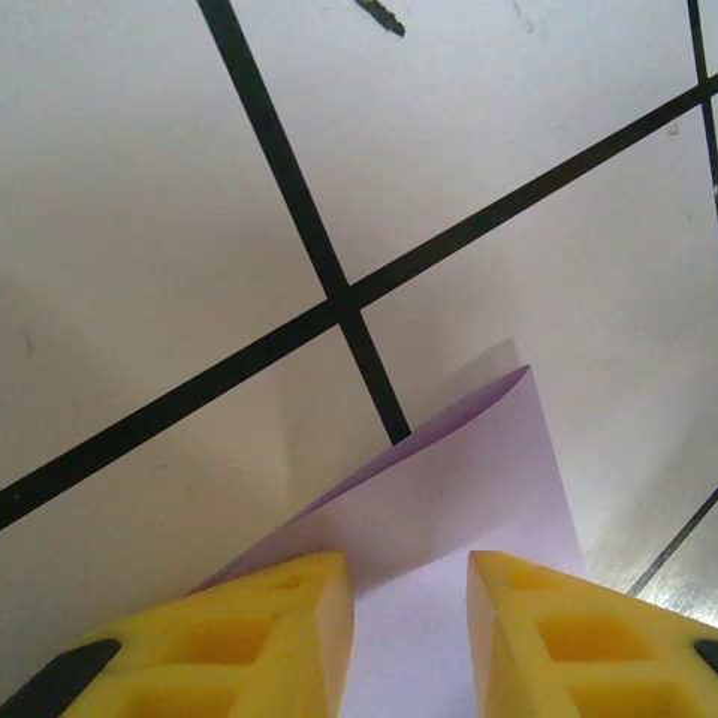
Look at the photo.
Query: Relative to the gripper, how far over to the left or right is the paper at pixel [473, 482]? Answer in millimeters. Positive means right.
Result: 13
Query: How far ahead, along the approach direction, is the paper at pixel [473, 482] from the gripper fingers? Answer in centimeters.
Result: 1.7
